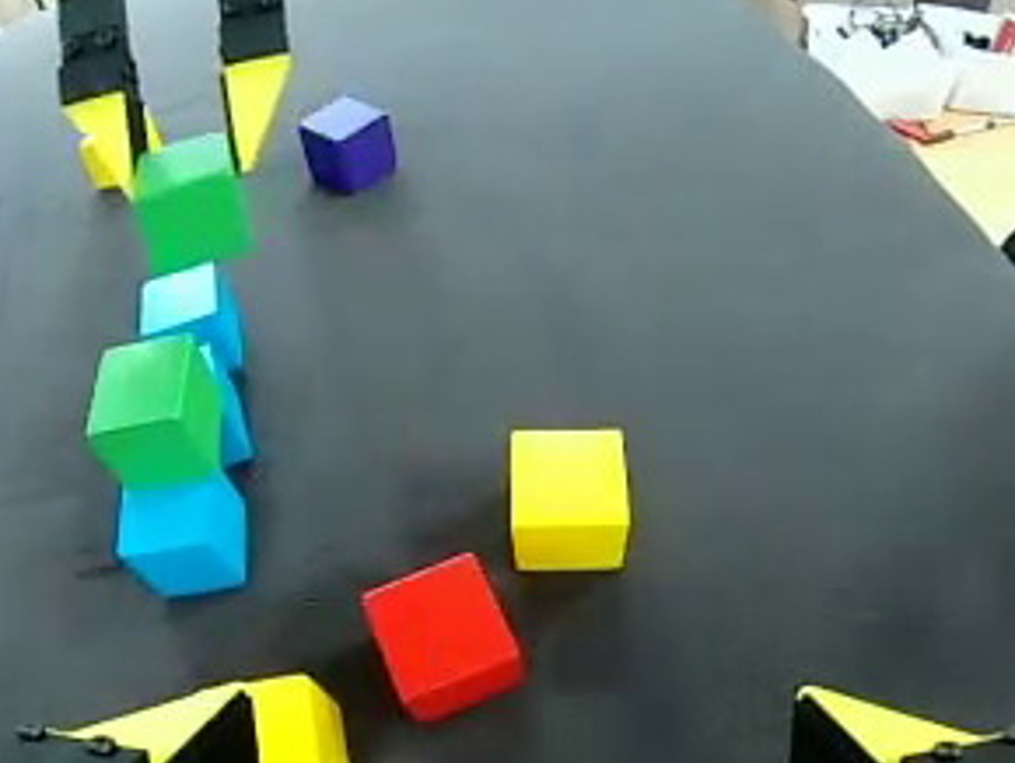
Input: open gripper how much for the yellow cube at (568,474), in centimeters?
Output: Approximately 3.0 cm
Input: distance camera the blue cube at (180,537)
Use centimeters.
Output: Approximately 18.6 cm
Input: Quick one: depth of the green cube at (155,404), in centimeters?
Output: Approximately 17.6 cm
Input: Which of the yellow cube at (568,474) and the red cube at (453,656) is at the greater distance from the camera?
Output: The yellow cube
